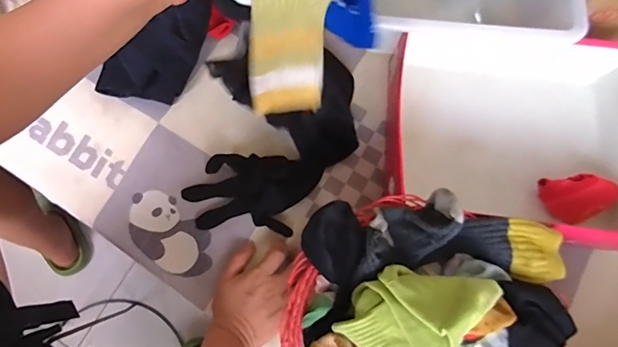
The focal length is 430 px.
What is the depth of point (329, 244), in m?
0.434
